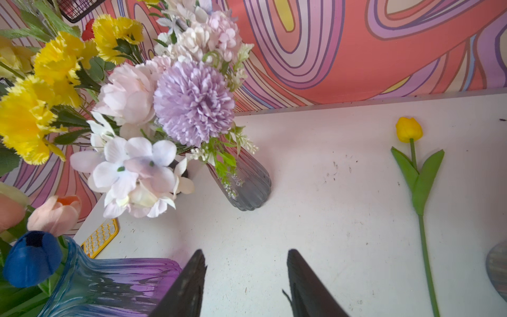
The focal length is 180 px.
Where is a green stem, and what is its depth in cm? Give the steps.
Location: (412, 145)
Opposite edges: (411, 138), (415, 169)
Size in the image = √((415 − 411)² + (169 − 138)²) = 31 px
True size ≈ 5.7 cm
Distance = focal length × true size / size in the image = 180 × 5.7 / 31 = 33.1 cm
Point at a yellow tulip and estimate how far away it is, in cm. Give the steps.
Location: (409, 130)
Opposite edges: (404, 117), (411, 138)
Size in the image = √((411 − 404)² + (138 − 117)²) = 22 px
True size ≈ 4.0 cm
Distance = focal length × true size / size in the image = 180 × 4.0 / 22 = 32.7 cm
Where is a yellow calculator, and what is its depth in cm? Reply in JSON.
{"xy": [106, 232], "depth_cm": 55.1}
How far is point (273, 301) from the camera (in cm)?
29.0
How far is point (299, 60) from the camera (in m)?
0.426
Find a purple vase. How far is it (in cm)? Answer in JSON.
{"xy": [118, 286], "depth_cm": 27.3}
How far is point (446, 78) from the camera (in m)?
0.348
